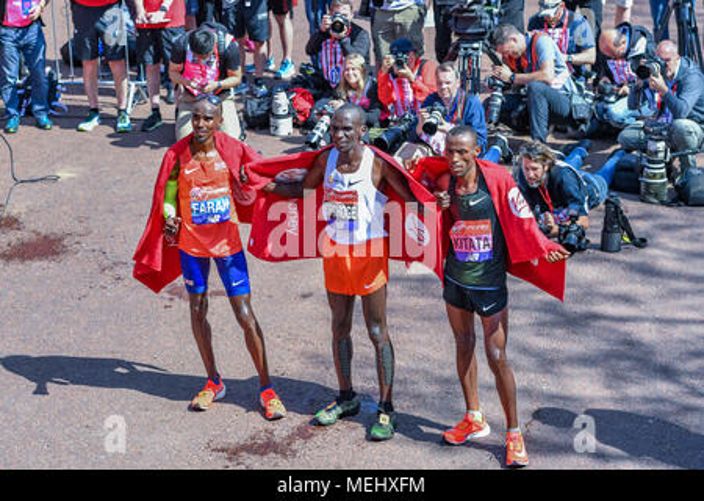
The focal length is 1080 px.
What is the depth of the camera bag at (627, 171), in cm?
1036.3
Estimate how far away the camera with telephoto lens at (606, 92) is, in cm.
1150.8
